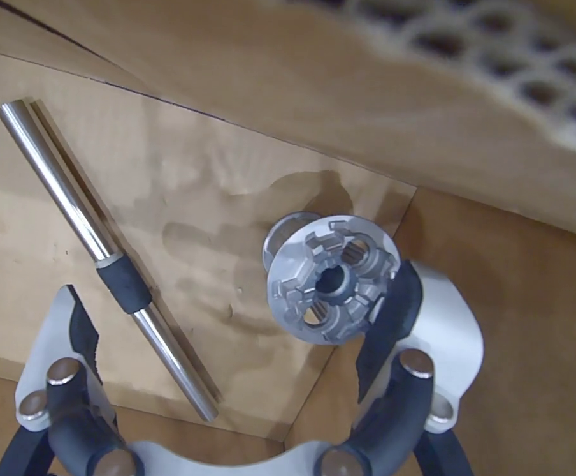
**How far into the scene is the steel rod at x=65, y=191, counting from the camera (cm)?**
14.3cm.

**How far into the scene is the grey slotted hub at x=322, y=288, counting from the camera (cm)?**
14.2cm.

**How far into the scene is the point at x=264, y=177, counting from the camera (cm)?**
16.9cm.

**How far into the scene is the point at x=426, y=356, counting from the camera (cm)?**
7.8cm.

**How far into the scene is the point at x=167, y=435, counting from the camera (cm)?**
20.8cm.

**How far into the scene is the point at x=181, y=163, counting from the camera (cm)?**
15.9cm.

